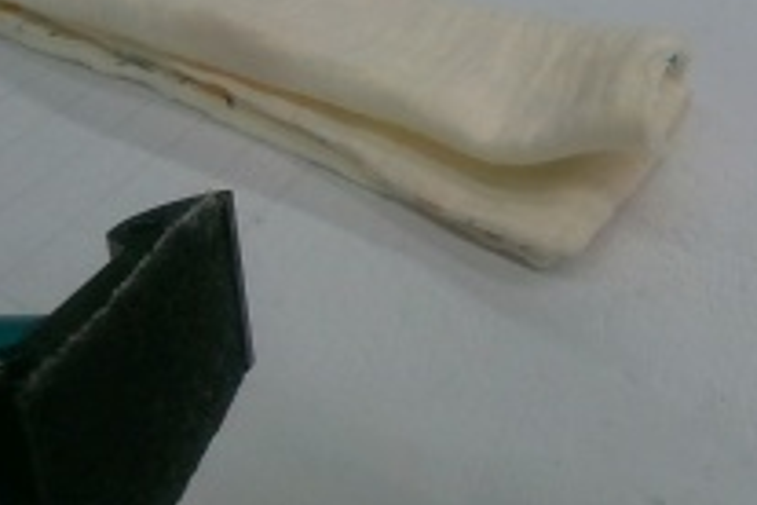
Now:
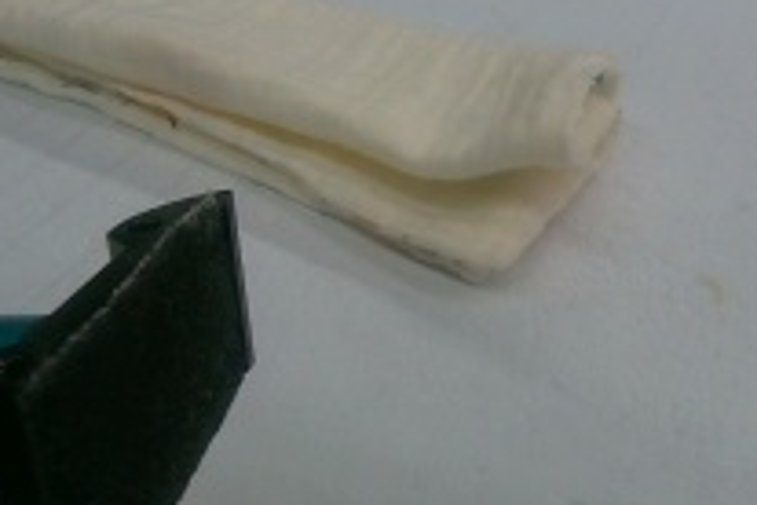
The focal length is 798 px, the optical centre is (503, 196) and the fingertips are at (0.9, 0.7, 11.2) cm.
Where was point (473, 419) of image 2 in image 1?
[545, 409]
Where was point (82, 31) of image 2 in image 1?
[140, 6]
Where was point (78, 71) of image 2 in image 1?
[135, 48]
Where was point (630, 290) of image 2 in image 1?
[704, 280]
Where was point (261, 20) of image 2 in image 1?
out of view
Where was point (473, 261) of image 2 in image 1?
[541, 247]
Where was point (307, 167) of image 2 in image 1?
[368, 148]
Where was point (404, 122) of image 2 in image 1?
[470, 103]
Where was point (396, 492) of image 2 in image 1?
[467, 483]
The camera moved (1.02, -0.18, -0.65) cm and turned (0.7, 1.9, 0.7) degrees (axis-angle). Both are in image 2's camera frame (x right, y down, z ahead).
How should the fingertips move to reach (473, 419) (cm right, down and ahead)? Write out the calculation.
Match in image 1: (545, 409)
Lens distortion: small
Corrected for the turn = (545, 409) rotated by (-0.7, -1.9, -0.7) degrees = (521, 419)
Shift in x = 521 - 473 = 48 px
Pixels from centre = 521 - 503 = 18 px
Depth = (focal length * move right - pixels from centre * move ahead) / shift = (798 * 1.02 - 18 * (-0.65)) / 48 = (813.96 - (-11.7)) / 48 = 825.66 / 48 = 17.2 cm
Right of the camera = (x - centre x) * depth / focal length = (473 - 503) * 17.2 / 798 = -0.6 cm
Down from the camera = (y - centre y) * depth / focal length = (419 - 196) * 17.2 / 798 = 4.8 cm
Offset = (right, down, depth) - fingertips = (-0.6, 4.8, 17.2) - (0.9, 0.7, 11.2) = (-1.5, 4.1, 6.0) cm
Would closing now pinch that exact spot? no
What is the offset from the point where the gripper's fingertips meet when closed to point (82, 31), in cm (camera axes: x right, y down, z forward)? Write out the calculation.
Match in image 1: (140, 6)
Lens distortion: small
Corrected for the turn = (140, 6) rotated by (-0.7, -1.9, -0.7) degrees = (106, 18)
Shift in x = 106 - 82 = 24 px
Pixels from centre = 106 - 503 = -397 px
Depth = (focal length * move right - pixels from centre * move ahead) / shift = (798 * 1.02 - (-397) * (-0.65)) / 24 = (813.96 - 258.05) / 24 = 555.91 / 24 = 23.2 cm
Right of the camera ~ -12.4 cm
Down from the camera ~ -4.8 cm
Offset = (right, down, depth) - fingertips = (-12.4, -4.8, 23.2) - (0.9, 0.7, 11.2) = (-13.3, -5.5, 12.0) cm
Would closing now pinch that exact spot? no
